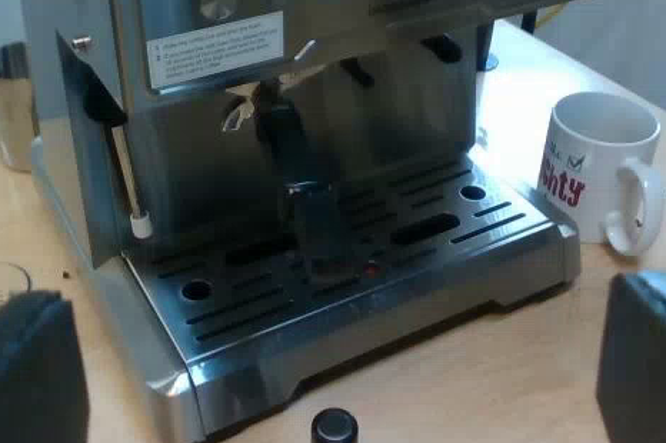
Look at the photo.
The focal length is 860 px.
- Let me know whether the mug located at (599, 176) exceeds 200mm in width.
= no
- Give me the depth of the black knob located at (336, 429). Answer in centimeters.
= 44.4
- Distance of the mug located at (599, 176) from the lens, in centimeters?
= 64.2
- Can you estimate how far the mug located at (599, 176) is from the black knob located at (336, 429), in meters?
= 0.306
